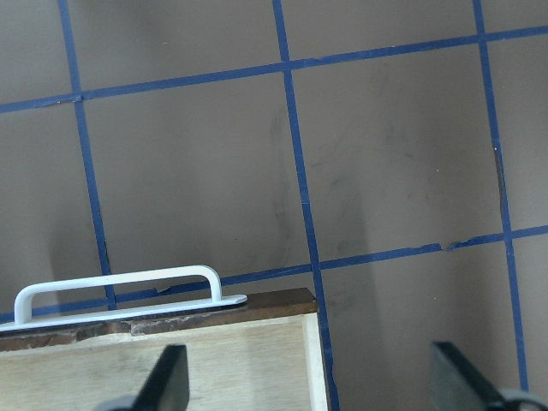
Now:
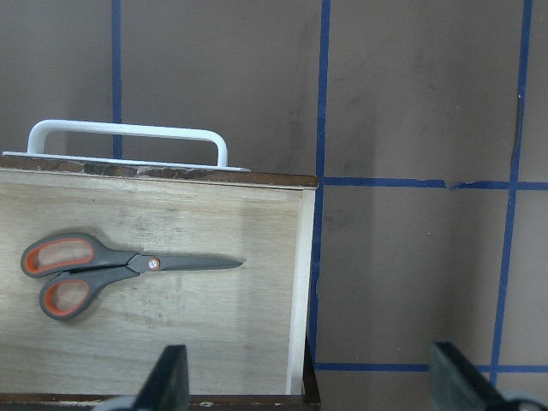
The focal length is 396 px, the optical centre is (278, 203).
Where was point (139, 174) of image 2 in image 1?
[133, 332]
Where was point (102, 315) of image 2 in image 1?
out of view
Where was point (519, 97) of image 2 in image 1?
[495, 149]
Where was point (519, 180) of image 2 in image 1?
[512, 229]
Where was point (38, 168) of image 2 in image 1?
[29, 346]
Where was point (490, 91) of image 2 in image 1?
[465, 149]
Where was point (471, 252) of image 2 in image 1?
[480, 309]
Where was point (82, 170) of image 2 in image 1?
[74, 340]
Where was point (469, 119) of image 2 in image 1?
[451, 179]
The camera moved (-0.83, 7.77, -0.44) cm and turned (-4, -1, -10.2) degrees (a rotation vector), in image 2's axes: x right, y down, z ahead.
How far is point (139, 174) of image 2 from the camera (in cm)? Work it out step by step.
Same point in image 1: (133, 332)
Lens distortion: small
Corrected for the turn = (133, 332) rotated by (4, 1, 10.2) degrees = (126, 275)
Shift in y = 275 - 174 = 101 px
Pixels from centre = 275 - 203 = 72 px
Depth = (focal length * move down - pixels from centre * move ahead) / shift = (396 * 7.77 - 72 * (-0.44)) / 101 = (3076.92 - (-31.68)) / 101 = 3108.6 / 101 = 30.8 cm
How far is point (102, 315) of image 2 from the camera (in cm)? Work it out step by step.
Same point in image 1: out of view, so can't triangulate
Depth ~ 37.1 cm
